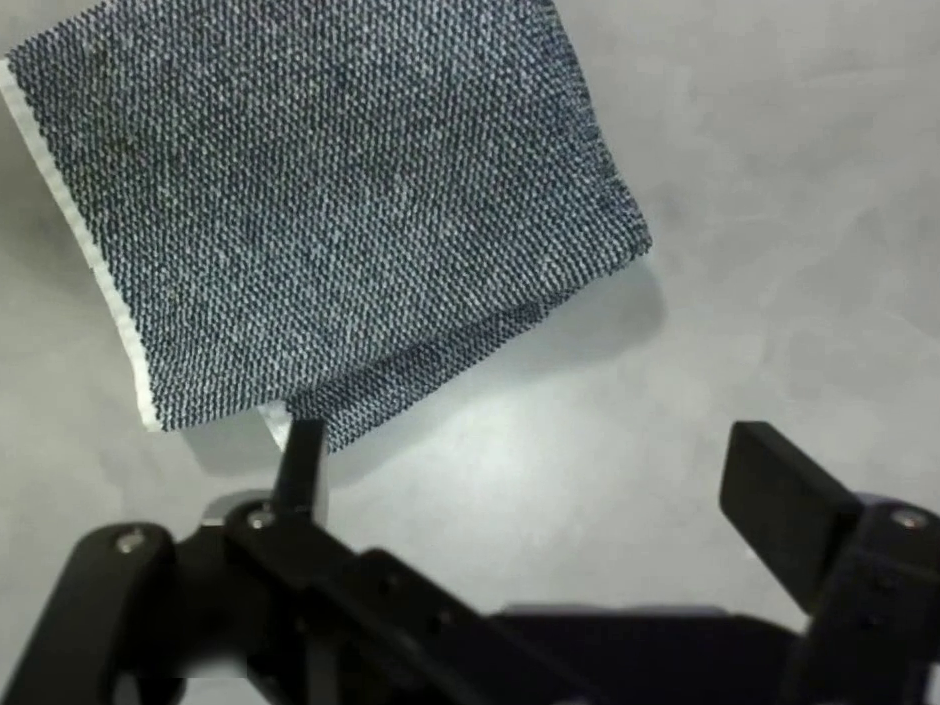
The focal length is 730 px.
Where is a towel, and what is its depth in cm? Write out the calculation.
Location: (352, 201)
Opposite edges: (97, 280), (580, 69)
Apparent size = sqrt((580 - 97)^2 + (280 - 69)^2) = 527 px
Real size: about 21.3 cm
Distance = focal length * real size / apparent size = 730 * 21.3 / 527 = 29.5 cm
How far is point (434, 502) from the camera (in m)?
0.36
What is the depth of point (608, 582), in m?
0.38
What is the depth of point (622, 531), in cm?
37.3
